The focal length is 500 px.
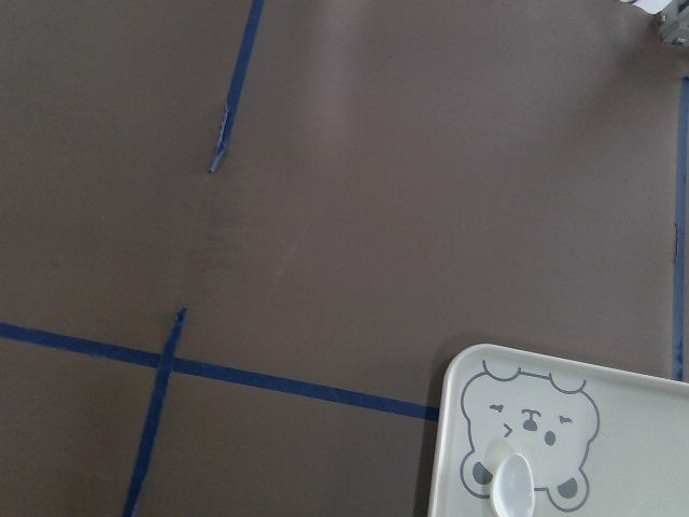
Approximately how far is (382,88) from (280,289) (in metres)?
0.194

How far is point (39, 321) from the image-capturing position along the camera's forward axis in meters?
0.357

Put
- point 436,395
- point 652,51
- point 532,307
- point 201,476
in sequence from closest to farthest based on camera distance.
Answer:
point 201,476 < point 436,395 < point 532,307 < point 652,51

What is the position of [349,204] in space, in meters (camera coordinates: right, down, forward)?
(0.003, -0.046, 0.405)

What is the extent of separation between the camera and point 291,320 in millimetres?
380

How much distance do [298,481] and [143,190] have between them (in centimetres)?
24.6

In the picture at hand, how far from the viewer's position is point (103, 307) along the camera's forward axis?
1.195 ft

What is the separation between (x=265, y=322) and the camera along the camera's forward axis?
14.84 inches

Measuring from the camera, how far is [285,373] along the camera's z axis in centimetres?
37.1

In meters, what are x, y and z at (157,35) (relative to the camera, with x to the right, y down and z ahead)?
(-0.155, -0.187, 0.413)

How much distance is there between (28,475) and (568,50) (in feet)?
1.826

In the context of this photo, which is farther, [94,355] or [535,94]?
[535,94]

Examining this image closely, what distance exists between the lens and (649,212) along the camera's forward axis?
17.29 inches

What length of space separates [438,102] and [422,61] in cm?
4.1

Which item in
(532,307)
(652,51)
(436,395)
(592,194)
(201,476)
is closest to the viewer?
(201,476)

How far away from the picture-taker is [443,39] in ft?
1.470

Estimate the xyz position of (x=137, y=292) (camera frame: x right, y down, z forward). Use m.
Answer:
(-0.153, 0.023, 0.369)

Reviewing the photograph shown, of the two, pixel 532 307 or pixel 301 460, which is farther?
pixel 532 307

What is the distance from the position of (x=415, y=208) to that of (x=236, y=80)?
0.596ft

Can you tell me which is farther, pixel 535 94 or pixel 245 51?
pixel 535 94

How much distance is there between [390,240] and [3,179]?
0.974 ft

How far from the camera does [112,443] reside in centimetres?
34.6

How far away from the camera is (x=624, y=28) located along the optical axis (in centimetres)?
47.7
